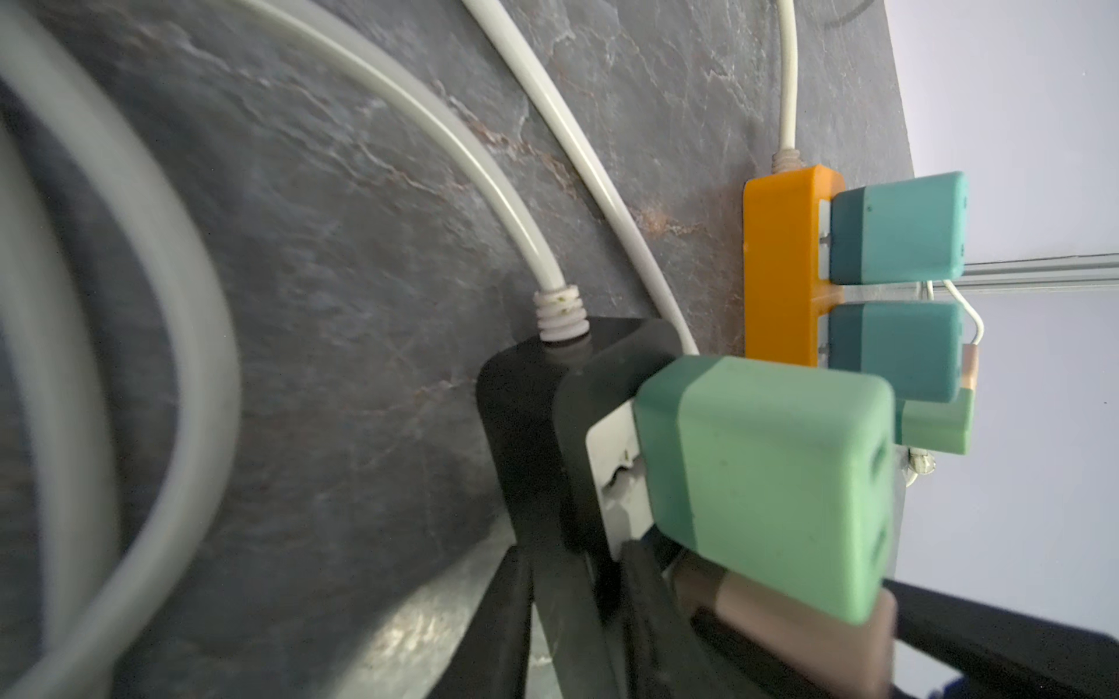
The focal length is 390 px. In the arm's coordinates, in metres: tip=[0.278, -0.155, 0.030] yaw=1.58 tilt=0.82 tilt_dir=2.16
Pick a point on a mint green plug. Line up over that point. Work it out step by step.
Mint green plug: pixel (770, 477)
Going straight down, the gripper lands at: (563, 570)
Offset right in the image ≈ 0.015 m
Offset up in the image ≈ 0.029 m
Image right, in the arm's axes = (cos(yaw), sin(yaw)) = (cos(1.58), sin(1.58)) = (-0.009, 1.000)
Image up, in the arm's axes = (-sin(yaw), cos(yaw)) = (-1.000, -0.009)
Move = offset right × image right + offset up × image up = 0.015 × (-0.009, 1.000) + 0.029 × (-1.000, -0.009) = (-0.029, 0.015) m
Target = tip + move = (0.278, -0.155) + (-0.029, 0.015) = (0.249, -0.140) m
Length of the move = √((-0.029)² + 0.015²) = 0.033 m
Already lined up (within 0.02 m)? 0.033 ≥ 0.02, so no
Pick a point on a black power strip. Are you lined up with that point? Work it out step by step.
Black power strip: pixel (527, 394)
Going straight down, the gripper lands at: (563, 570)
Offset right in the image ≈ -0.010 m
Offset up in the image ≈ 0.041 m
Image right, in the arm's axes = (cos(yaw), sin(yaw)) = (cos(1.58), sin(1.58)) = (-0.009, 1.000)
Image up, in the arm's axes = (-sin(yaw), cos(yaw)) = (-1.000, -0.009)
Move = offset right × image right + offset up × image up = -0.010 × (-0.009, 1.000) + 0.041 × (-1.000, -0.009) = (-0.041, -0.010) m
Target = tip + move = (0.278, -0.155) + (-0.041, -0.010) = (0.237, -0.165) m
Length of the move = √((-0.041)² + (-0.010)²) = 0.042 m
Lined up (within 0.02 m)? 0.042 ≥ 0.02, so no
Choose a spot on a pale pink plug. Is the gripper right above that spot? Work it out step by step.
Pale pink plug: pixel (787, 629)
Going straight down, the gripper lands at: (563, 570)
Offset right in the image ≈ 0.031 m
Offset up in the image ≈ -0.008 m
Image right, in the arm's axes = (cos(yaw), sin(yaw)) = (cos(1.58), sin(1.58)) = (-0.009, 1.000)
Image up, in the arm's axes = (-sin(yaw), cos(yaw)) = (-1.000, -0.009)
Move = offset right × image right + offset up × image up = 0.031 × (-0.009, 1.000) + (-0.008) × (-1.000, -0.009) = (0.008, 0.031) m
Target = tip + move = (0.278, -0.155) + (0.008, 0.031) = (0.286, -0.124) m
Length of the move = √(0.008² + 0.031²) = 0.032 m
Lined up (within 0.02 m)? 0.032 ≥ 0.02, so no
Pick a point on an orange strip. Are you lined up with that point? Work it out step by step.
Orange strip: pixel (780, 266)
Going straight down, the gripper lands at: (563, 570)
Offset right in the image ≈ 0.139 m
Offset up in the image ≈ 0.080 m
Image right, in the arm's axes = (cos(yaw), sin(yaw)) = (cos(1.58), sin(1.58)) = (-0.009, 1.000)
Image up, in the arm's axes = (-sin(yaw), cos(yaw)) = (-1.000, -0.009)
Move = offset right × image right + offset up × image up = 0.139 × (-0.009, 1.000) + 0.080 × (-1.000, -0.009) = (-0.081, 0.138) m
Target = tip + move = (0.278, -0.155) + (-0.081, 0.138) = (0.197, -0.017) m
Length of the move = √((-0.081)² + 0.138²) = 0.160 m
Lined up (within 0.02 m)? 0.160 ≥ 0.02, so no
